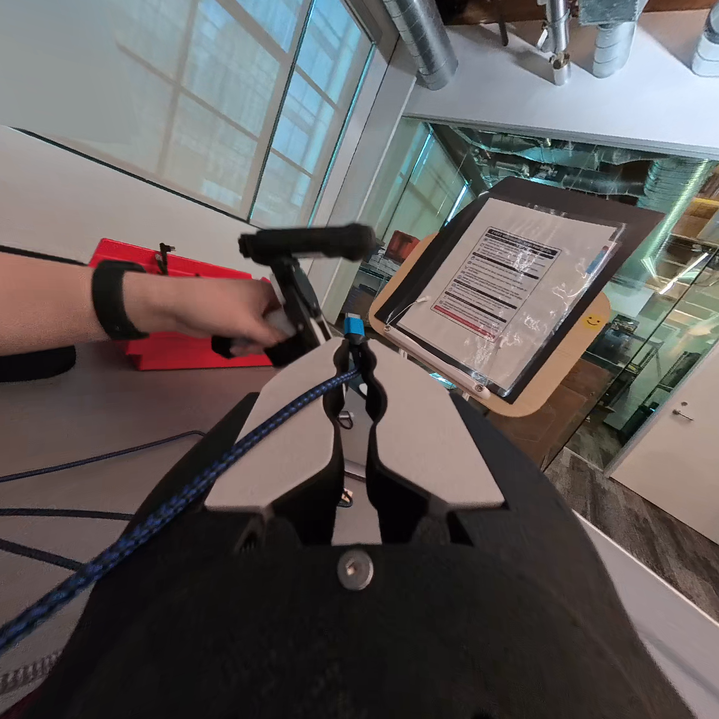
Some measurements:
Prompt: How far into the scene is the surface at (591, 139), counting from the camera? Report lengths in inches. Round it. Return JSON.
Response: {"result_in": 90}

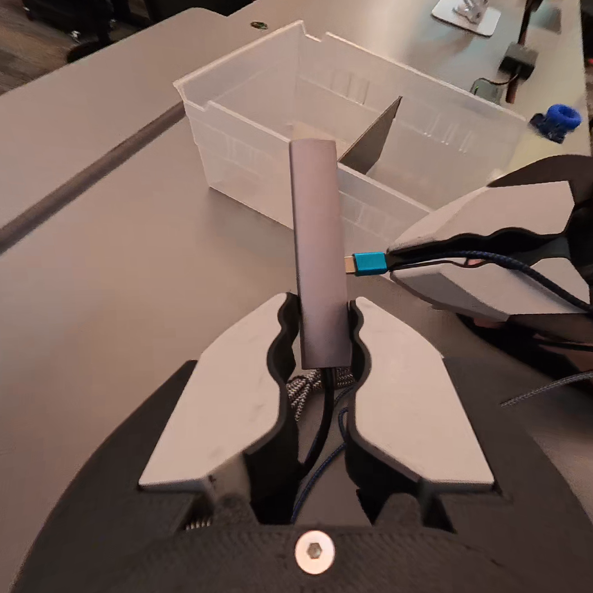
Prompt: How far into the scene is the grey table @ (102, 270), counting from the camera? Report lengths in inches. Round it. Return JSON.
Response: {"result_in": 12}

